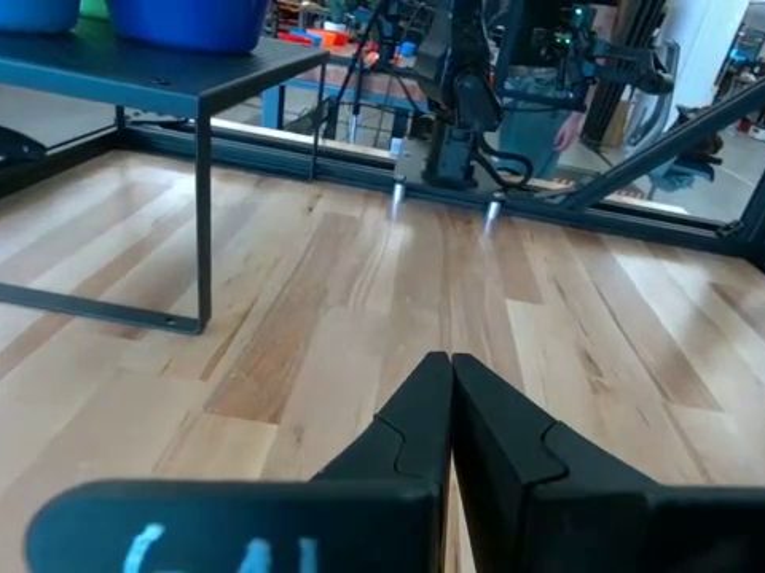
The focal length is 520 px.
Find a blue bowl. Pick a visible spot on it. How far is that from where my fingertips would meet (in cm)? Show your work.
Where the fingertips would meet: pixel (458, 381), depth ≈ 11.0 cm
Blue bowl: pixel (206, 32), depth ≈ 34.2 cm
Ahead = object depth - fingertip depth = 34.2 - 11.0 = 23.2 cm
Right of the fingertips ≈ -14.6 cm
Down from the fingertips ≈ -19.2 cm
Distance = √(ahead² + right² + down²) = √(23.2² + (-14.6)² + (-19.2)²) = 33.5 cm
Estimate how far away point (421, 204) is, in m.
0.57
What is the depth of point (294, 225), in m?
0.46
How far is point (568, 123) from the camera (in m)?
1.67
